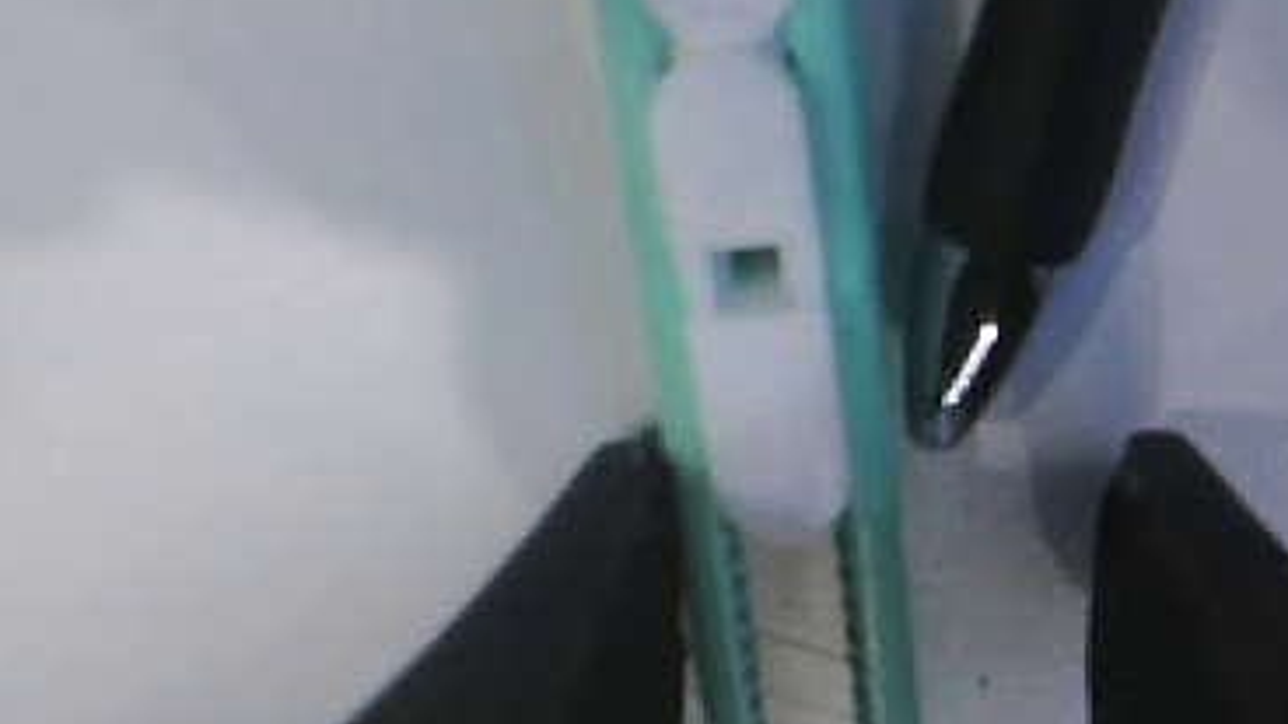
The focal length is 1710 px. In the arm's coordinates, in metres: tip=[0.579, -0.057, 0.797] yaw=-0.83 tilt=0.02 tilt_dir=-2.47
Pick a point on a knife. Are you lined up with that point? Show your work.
Knife: pixel (768, 512)
Spot straight below the gripper: (876, 490)
Offset right in the picture ≈ -0.007 m
Offset up in the picture ≈ 0.005 m
Picture right, in the arm's axes = (cos(yaw), sin(yaw)) = (cos(-0.83), sin(-0.83)) = (0.675, -0.738)
Picture up, in the arm's axes = (-sin(yaw), cos(yaw)) = (0.738, 0.675)
Move = offset right * picture right + offset up * picture up = -0.007 * (0.675, -0.738) + 0.005 * (0.738, 0.675) = (-0.001, 0.009) m
Goal = tip + move = (0.579, -0.057) + (-0.001, 0.009) = (0.578, -0.048) m
Length of the move = sqrt((-0.001)^2 + 0.009^2) = 0.009 m
Lined up (within 0.02 m)? 0.009 < 0.02, so yes
